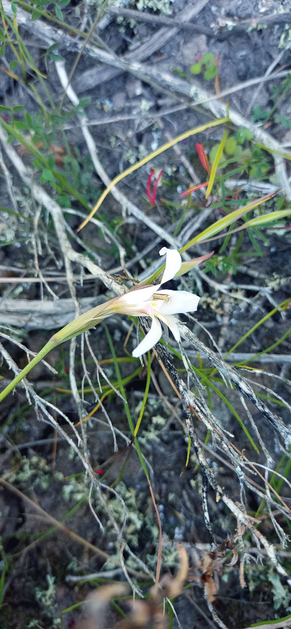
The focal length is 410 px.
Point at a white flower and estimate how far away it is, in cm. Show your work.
Pixel: (140, 308)
Edge pixels: (46, 346), (208, 255)
Apparent size = sqrt((208 - 46)^2 + (346 - 255)^2) = 186 px
Physical size ≈ 7.5 cm
Distance = focal length * physical size / apparent size = 410 * 7.5 / 186 = 16.5 cm
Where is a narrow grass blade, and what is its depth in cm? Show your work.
Pixel: (147, 160)
Edge pixels: (77, 229), (226, 118)
Apparent size = sqrt((226 - 77)^2 + (229 - 118)^2) = 186 px
Physical size ≈ 9.9 cm
Distance = focal length * physical size / apparent size = 410 * 9.9 / 186 = 21.8 cm
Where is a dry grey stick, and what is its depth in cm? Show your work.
Pixel: (101, 168)
Edge pixels: (55, 62), (173, 246)
Apparent size = sqrt((173 - 55)^2 + (246 - 62)^2) = 219 px
Physical size ≈ 13.7 cm
Distance = focal length * physical size / apparent size = 410 * 13.7 / 219 = 25.6 cm
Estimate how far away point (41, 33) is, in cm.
25.0
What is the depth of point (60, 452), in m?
0.25
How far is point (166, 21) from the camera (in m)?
0.25
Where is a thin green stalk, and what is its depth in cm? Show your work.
Pixel: (145, 395)
Edge pixels: (135, 437), (150, 352)
Apparent size = sqrt((150 - 135)^2 + (437 - 352)^2) = 86 px
Physical size ≈ 4.5 cm
Distance = focal length * physical size / apparent size = 410 * 4.5 / 86 = 21.5 cm
